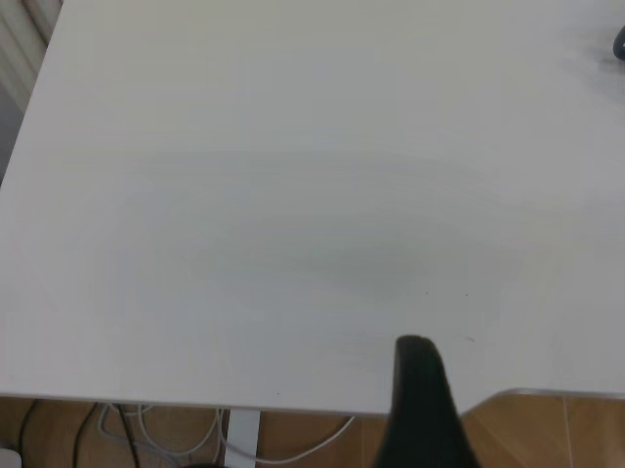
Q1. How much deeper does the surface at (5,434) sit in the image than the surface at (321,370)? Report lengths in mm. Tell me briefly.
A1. The surface at (5,434) sits 981mm further back.

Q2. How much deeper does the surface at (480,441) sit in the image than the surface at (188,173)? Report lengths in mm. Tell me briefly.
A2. The surface at (480,441) sits 820mm further back.

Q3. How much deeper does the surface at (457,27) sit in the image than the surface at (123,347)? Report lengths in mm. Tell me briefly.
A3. The surface at (457,27) sits 132mm further back.

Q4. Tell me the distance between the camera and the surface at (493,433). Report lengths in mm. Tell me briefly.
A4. 1381mm, roughly.

